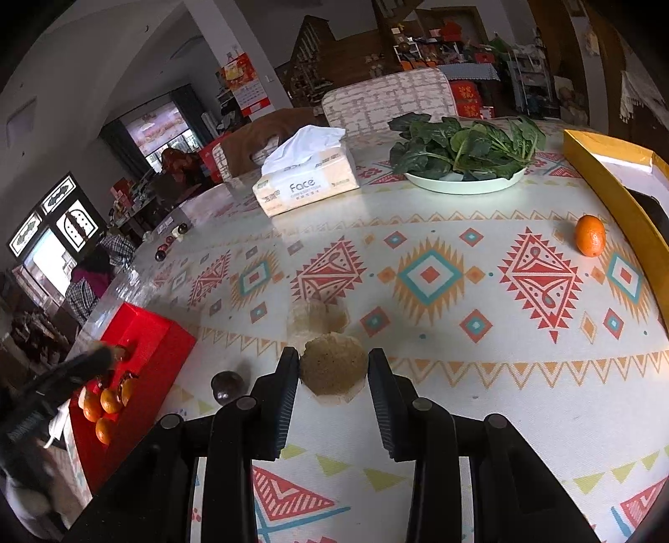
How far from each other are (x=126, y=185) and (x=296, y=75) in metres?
3.08

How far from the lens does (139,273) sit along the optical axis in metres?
0.52

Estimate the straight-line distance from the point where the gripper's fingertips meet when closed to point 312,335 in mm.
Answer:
38

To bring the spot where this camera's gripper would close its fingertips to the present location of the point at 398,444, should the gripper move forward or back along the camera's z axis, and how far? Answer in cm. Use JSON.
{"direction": "back", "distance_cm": 6.5}

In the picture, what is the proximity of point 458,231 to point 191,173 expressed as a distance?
151.71 inches

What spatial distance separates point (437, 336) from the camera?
152 millimetres

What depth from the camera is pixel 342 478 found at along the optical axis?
0.11m

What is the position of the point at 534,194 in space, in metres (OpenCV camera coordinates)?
(0.215, -0.100, 0.194)

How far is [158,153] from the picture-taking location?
4213mm

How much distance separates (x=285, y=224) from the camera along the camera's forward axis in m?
0.33

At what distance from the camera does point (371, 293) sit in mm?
197

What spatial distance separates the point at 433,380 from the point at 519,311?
0.07 meters

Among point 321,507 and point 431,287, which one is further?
point 431,287

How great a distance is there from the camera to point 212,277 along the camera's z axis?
318 mm

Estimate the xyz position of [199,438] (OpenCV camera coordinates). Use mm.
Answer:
(-41, 47, 63)

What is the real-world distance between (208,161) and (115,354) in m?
2.79

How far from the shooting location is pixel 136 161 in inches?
144.72

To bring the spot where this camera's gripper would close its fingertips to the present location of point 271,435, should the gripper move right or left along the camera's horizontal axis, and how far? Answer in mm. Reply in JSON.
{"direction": "left", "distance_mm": 19}

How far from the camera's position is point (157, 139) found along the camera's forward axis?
13.539 feet

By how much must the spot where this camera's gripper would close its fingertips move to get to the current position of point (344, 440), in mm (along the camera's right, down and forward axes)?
(7, 51, 0)

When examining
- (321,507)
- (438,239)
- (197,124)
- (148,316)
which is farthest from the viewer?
(197,124)

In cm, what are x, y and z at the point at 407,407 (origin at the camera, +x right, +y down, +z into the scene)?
(2.5, 3.9, 7.5)

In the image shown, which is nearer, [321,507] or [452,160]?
[321,507]

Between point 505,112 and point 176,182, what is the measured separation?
4.45 meters

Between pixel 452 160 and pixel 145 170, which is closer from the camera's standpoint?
pixel 452 160

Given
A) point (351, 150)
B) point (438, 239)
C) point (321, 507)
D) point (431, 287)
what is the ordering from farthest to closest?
1. point (351, 150)
2. point (438, 239)
3. point (431, 287)
4. point (321, 507)

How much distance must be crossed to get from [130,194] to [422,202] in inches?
175.96
